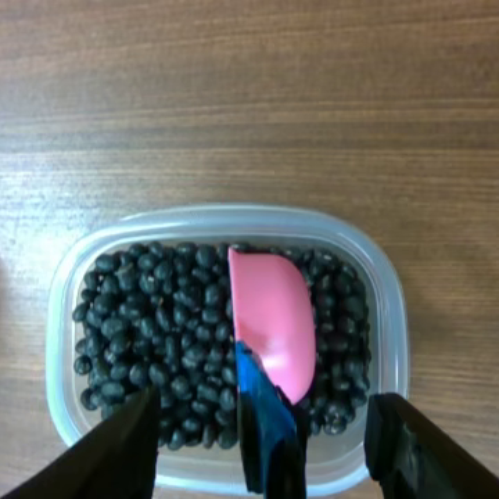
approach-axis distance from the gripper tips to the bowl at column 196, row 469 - 65 mm
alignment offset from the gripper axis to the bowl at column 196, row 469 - 32 mm to the left, then 97 mm down
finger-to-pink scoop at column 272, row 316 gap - 91 mm
